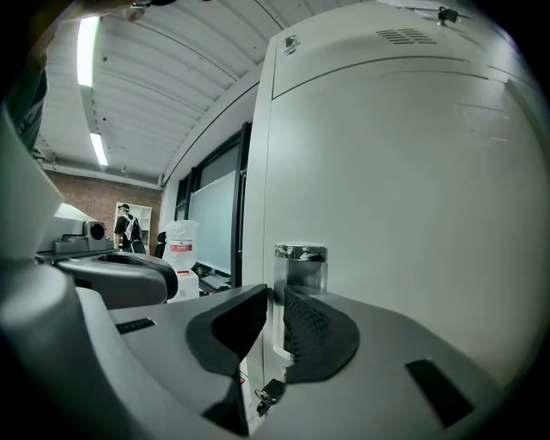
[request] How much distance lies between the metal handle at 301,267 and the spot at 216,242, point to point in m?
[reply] Approximately 1.64 m
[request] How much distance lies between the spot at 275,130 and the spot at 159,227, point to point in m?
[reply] Approximately 4.13 m
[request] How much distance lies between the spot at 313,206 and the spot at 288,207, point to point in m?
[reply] Approximately 0.02 m
